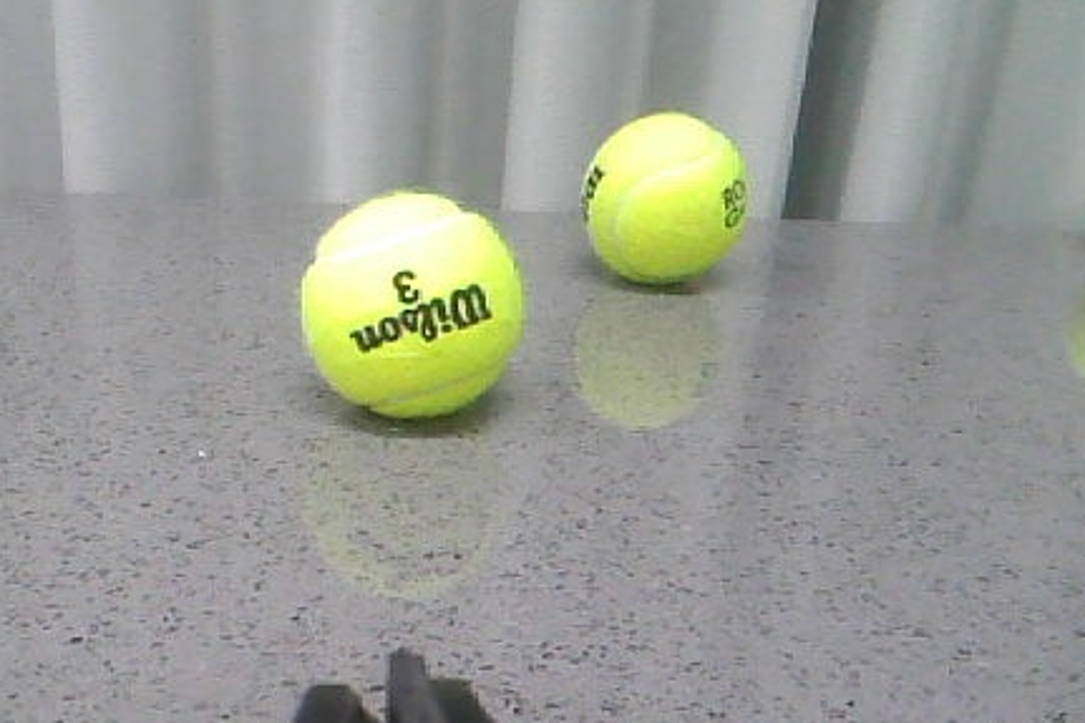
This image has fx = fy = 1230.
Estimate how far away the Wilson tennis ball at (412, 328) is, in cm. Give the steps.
Actual size ≈ 6.6 cm
Edges: (412, 192), (412, 416)
Size in the image = 416 - 192 = 224 px
Depth = focal length × actual size / size in the image = 1230 × 6.6 / 224 = 36.2 cm
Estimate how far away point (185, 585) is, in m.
0.289
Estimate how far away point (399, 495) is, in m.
0.334
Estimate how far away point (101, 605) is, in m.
0.281
